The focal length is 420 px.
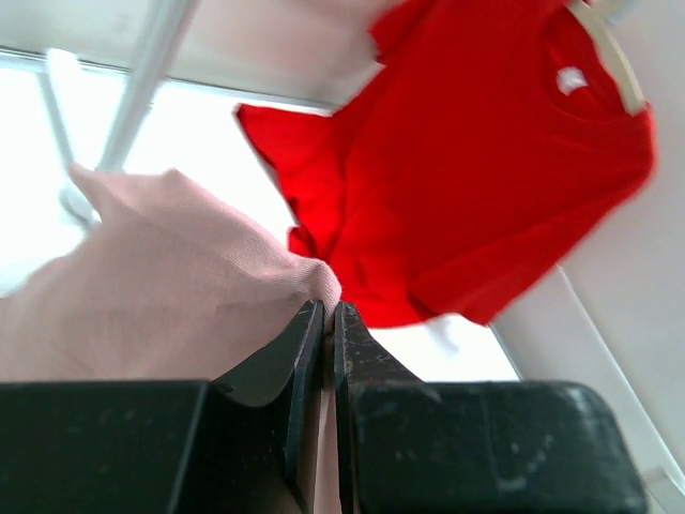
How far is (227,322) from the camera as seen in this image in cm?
15.6

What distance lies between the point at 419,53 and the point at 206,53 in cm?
32.0

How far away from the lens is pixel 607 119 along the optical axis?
0.490 m

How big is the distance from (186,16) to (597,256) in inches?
26.85

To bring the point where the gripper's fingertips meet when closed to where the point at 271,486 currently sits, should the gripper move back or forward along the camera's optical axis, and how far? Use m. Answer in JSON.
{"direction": "back", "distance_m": 0.089}

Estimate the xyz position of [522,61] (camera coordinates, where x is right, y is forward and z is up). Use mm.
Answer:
(235, 549, 266)

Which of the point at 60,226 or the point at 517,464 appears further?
the point at 60,226

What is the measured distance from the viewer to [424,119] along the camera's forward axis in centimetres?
65.8

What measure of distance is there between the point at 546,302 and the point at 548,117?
0.355 meters

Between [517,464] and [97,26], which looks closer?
[517,464]

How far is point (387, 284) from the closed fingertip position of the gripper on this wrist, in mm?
498

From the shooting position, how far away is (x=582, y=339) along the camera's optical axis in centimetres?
72.3

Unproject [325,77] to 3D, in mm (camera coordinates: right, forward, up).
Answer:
(-37, 783, 348)

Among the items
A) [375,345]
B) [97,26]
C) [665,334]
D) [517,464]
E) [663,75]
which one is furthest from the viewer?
[665,334]

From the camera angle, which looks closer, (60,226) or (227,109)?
(60,226)

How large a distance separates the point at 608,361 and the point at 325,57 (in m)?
0.715

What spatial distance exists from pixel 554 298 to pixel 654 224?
0.192 metres

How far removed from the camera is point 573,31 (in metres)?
0.512

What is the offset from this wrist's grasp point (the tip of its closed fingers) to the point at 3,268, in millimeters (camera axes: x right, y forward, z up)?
(-292, 211, 12)

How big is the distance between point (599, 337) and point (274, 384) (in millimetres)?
778

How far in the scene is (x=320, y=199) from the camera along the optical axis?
0.647m

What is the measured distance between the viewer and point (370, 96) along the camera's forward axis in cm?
71.2

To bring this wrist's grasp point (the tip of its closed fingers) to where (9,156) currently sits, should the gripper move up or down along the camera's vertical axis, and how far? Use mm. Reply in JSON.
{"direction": "up", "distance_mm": 121}

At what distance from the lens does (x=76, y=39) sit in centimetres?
50.0

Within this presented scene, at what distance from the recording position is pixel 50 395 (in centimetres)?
3.3

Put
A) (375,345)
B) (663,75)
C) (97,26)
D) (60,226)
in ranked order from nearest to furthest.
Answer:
(375,345)
(60,226)
(97,26)
(663,75)

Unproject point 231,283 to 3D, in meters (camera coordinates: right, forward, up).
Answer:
(-0.042, 0.154, -0.007)
